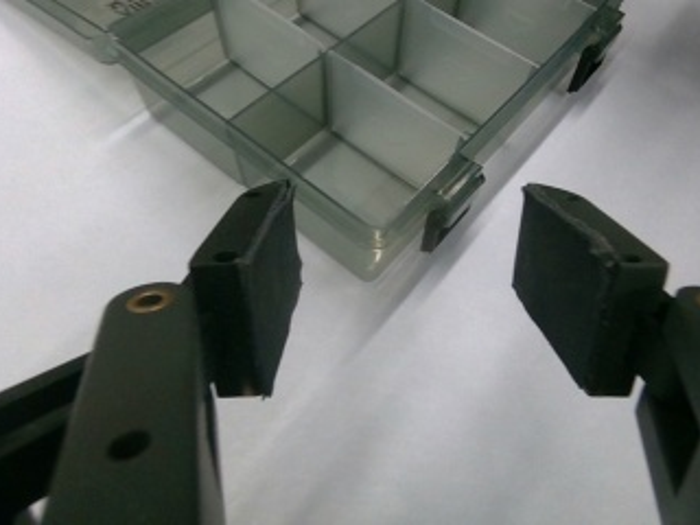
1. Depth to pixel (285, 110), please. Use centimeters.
~17.5 centimeters
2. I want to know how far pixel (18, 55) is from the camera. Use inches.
~8.8 inches
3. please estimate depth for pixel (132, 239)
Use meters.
~0.181 meters
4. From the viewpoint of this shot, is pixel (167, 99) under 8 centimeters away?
no
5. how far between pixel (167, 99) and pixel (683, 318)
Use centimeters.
~16.6 centimeters
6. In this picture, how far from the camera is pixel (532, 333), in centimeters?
~16.6 centimeters
